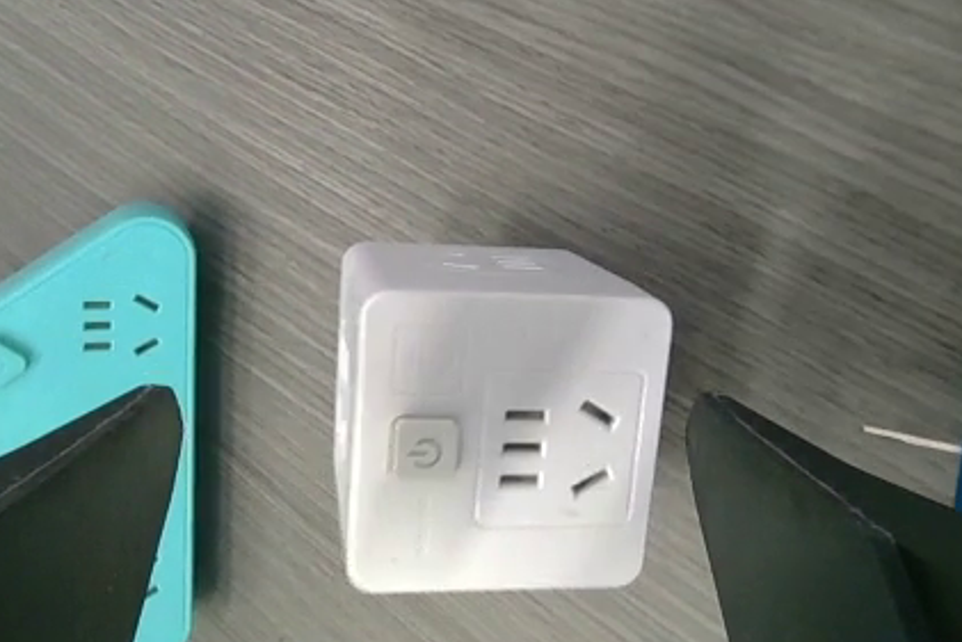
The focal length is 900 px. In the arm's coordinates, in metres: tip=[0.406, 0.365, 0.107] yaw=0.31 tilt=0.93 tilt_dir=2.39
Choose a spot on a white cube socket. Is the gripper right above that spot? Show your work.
White cube socket: pixel (501, 453)
Spot straight below the gripper: (472, 394)
Offset right in the image ~ 0.004 m
Offset up in the image ~ -0.012 m
Image right, in the arm's axes = (cos(yaw), sin(yaw)) = (cos(0.31), sin(0.31)) = (0.952, 0.305)
Image up, in the arm's axes = (-sin(yaw), cos(yaw)) = (-0.305, 0.952)
Move = offset right * image right + offset up * image up = 0.004 * (0.952, 0.305) + (-0.012) * (-0.305, 0.952) = (0.007, -0.010) m
Goal = tip + move = (0.406, 0.365) + (0.007, -0.010) = (0.413, 0.355) m
Length of the move = sqrt(0.007**2 + (-0.010)**2) = 0.012 m
Lined up (within 0.02 m)? 0.012 < 0.02, so yes
